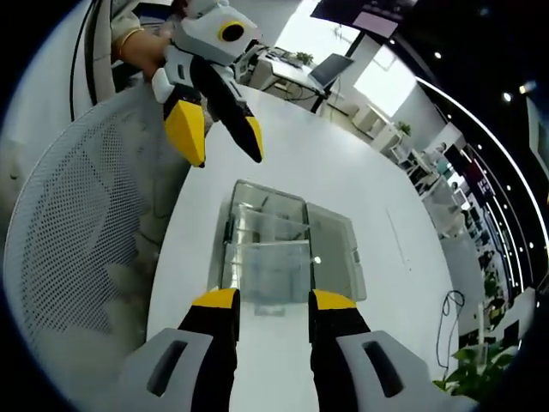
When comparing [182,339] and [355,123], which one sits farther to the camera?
[355,123]

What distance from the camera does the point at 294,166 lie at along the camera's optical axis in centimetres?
42.2

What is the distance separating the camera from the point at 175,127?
0.089 metres

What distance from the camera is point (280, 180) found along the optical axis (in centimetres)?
37.1

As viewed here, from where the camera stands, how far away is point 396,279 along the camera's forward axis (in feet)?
1.176

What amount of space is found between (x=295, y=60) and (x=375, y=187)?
116.60 inches

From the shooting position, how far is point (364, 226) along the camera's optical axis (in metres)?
0.413

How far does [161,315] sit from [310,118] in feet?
2.596

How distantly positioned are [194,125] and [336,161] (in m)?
0.527

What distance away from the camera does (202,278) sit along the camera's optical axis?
0.204 meters

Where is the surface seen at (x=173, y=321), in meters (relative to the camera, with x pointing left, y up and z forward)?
(0.117, -0.129, 0.157)

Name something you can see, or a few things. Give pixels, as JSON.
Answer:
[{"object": "person", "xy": [147, 50]}]

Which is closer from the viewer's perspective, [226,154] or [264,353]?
[264,353]

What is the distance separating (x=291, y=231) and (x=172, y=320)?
20.4 cm

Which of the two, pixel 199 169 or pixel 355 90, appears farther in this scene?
pixel 355 90

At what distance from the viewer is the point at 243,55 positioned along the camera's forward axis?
170.9 centimetres

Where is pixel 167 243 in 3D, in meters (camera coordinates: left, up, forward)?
(0.142, -0.044, 0.208)

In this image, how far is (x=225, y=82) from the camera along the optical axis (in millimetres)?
146
